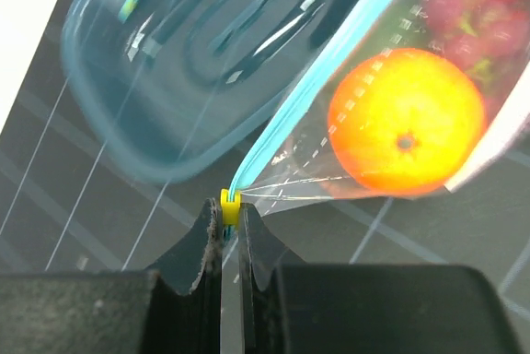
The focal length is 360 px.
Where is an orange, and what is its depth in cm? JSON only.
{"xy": [407, 116], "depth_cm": 17.2}
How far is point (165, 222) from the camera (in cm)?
42.3
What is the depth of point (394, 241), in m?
0.327
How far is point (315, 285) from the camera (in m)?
0.033
